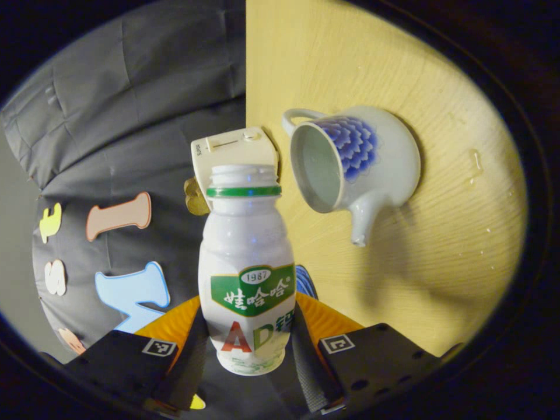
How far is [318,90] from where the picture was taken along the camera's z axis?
173 mm

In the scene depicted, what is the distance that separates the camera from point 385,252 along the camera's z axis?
165mm

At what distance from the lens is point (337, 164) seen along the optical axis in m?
0.094

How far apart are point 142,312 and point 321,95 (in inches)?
27.79

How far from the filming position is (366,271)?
20.0cm

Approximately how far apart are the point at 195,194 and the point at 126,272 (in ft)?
1.288

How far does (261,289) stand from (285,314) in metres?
0.034

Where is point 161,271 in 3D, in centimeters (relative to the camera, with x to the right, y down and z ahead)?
(-34.1, 21.1, 44.2)

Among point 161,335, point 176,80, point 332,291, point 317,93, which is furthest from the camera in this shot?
point 176,80

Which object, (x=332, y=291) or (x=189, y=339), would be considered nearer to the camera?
(x=189, y=339)

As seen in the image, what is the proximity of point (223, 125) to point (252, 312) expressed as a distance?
73.5 centimetres

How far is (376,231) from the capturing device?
175 millimetres

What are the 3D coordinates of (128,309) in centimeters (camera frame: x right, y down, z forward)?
(-45.1, 36.2, 35.4)

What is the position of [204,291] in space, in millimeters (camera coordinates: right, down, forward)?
(-39, 50, 85)

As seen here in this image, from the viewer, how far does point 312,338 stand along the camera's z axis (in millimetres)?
75

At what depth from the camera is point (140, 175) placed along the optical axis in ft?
1.771

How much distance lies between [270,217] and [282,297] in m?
0.051

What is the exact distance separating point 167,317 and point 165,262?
47.5 centimetres

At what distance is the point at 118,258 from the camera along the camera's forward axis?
16.51 inches

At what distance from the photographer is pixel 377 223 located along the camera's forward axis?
0.565 ft

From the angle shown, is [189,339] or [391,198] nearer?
[189,339]

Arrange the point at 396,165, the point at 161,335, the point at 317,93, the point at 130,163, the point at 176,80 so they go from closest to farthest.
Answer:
the point at 161,335
the point at 396,165
the point at 317,93
the point at 176,80
the point at 130,163

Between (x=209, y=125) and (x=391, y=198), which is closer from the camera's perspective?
(x=391, y=198)
